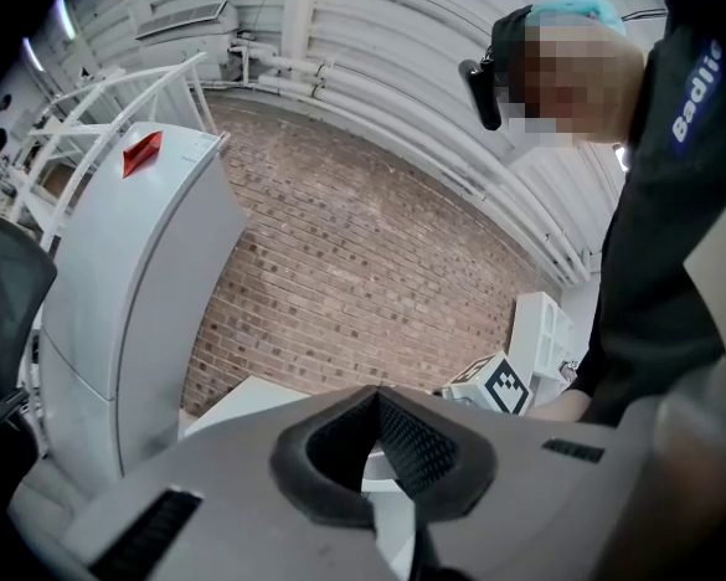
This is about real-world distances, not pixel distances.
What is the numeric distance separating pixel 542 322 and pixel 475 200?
124.0 centimetres

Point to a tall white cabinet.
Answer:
(128, 296)

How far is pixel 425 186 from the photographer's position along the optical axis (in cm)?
137.4

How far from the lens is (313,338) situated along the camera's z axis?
990mm

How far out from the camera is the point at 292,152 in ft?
3.60

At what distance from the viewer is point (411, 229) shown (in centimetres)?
126.7

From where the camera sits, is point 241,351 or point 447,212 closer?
point 241,351

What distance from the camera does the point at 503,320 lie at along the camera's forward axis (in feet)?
4.71

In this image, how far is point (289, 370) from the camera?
93.0cm

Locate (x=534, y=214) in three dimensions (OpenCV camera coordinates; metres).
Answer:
(1.617, -0.758, 1.322)

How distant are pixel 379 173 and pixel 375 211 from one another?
0.35 m

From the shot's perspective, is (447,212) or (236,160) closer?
(236,160)

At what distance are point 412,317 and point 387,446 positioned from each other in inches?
44.43

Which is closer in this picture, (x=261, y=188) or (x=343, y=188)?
(x=261, y=188)

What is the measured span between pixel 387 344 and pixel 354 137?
156.6 centimetres

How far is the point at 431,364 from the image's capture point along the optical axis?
45.87 inches

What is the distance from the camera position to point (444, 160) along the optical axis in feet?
4.13

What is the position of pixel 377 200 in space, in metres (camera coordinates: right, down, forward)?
(0.097, -0.622, 1.223)
